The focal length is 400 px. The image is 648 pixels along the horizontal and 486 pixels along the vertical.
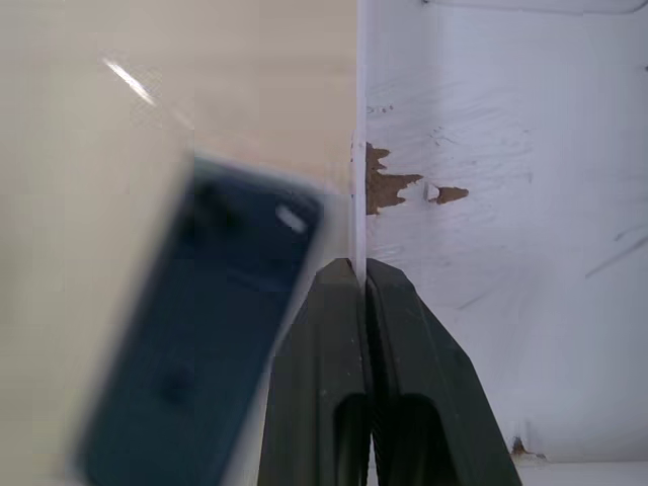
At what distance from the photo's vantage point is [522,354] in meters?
0.121

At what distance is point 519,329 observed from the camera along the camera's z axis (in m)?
0.123

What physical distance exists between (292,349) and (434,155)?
0.089m

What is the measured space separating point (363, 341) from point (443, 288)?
6.3cm

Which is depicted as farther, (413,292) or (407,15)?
(407,15)

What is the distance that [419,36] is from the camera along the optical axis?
0.437 ft

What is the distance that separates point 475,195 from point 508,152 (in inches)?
0.74

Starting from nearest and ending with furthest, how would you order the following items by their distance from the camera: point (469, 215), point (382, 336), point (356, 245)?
point (382, 336) → point (356, 245) → point (469, 215)

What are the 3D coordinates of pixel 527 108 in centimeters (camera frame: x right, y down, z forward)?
(7.0, -4.5, 13.2)

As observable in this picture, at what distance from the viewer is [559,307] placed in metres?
0.123

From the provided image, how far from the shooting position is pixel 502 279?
126 millimetres

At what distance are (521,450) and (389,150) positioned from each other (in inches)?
3.94

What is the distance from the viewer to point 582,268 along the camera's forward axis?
125mm

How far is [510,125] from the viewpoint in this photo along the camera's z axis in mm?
131

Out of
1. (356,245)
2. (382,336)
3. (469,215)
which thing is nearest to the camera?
(382,336)

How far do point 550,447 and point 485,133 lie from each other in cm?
9.9

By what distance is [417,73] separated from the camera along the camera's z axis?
13.2 cm

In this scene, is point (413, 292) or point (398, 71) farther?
point (398, 71)

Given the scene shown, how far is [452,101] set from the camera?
0.131m

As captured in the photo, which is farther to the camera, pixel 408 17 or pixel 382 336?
pixel 408 17

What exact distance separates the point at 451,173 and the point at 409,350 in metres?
0.080

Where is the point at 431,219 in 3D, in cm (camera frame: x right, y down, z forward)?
(3.6, -0.8, 12.8)

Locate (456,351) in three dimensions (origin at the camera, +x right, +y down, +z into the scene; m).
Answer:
(0.023, 0.018, 0.066)
